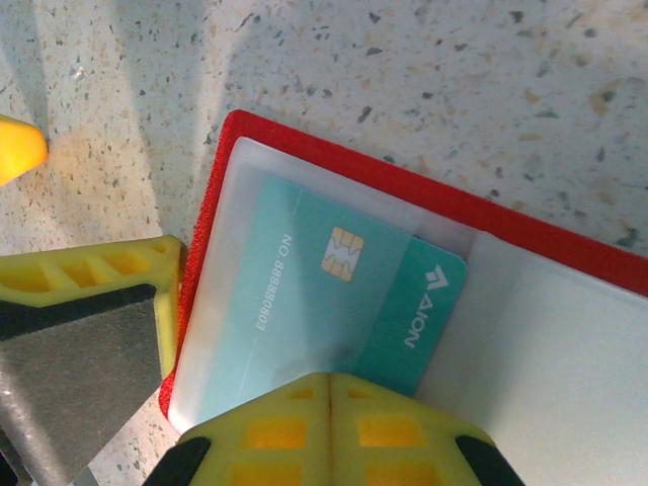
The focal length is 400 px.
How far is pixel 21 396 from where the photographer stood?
0.074 meters

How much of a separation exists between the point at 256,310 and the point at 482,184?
0.214 feet

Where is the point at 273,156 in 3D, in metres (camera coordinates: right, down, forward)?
(-0.013, -0.023, 0.102)

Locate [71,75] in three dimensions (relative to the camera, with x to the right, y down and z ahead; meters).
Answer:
(-0.103, -0.069, 0.158)

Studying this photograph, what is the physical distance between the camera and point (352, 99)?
96 mm

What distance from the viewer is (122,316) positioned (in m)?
0.087

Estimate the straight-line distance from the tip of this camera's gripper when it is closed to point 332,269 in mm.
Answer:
29

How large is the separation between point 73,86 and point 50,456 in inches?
5.43

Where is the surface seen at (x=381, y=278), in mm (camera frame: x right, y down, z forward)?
(13, 7, 89)

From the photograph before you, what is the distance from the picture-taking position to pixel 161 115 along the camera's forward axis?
0.433ft

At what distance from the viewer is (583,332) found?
0.071 meters

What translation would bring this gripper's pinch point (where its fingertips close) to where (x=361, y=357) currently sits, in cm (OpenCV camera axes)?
(0.7, -0.9, 0.0)

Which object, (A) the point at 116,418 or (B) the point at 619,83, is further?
(A) the point at 116,418

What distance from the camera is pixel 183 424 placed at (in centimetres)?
12.8

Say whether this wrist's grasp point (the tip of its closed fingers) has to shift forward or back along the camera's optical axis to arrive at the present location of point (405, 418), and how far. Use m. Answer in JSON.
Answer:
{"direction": "back", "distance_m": 0.023}

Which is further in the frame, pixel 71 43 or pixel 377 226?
pixel 71 43

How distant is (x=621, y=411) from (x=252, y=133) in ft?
0.330

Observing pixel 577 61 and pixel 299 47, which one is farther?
pixel 299 47

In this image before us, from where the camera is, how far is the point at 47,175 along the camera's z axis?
17.4 cm

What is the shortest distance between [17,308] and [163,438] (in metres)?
0.092

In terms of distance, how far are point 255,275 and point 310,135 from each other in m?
0.040

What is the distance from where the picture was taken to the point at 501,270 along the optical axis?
0.077m

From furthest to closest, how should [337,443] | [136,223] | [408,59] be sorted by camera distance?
[136,223]
[408,59]
[337,443]

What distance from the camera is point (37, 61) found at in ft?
0.561

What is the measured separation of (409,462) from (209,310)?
77mm

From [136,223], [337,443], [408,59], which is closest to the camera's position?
[337,443]

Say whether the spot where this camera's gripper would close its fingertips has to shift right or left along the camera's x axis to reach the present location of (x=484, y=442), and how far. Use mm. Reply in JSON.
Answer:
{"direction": "right", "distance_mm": 23}
